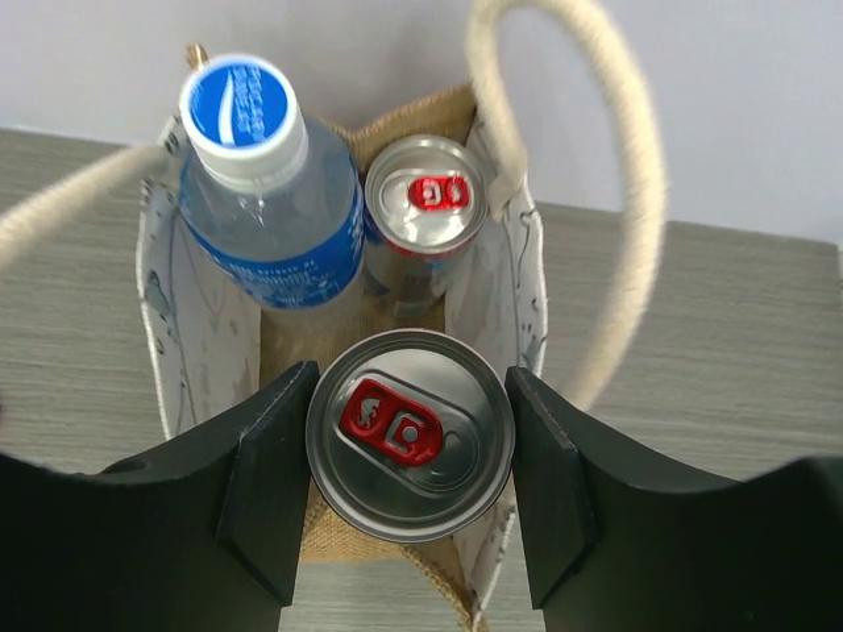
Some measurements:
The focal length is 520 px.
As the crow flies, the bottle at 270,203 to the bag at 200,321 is 9 centimetres.
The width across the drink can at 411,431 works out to 5 centimetres.
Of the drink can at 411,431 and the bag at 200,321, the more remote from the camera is the bag.
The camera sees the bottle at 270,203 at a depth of 15 centimetres.
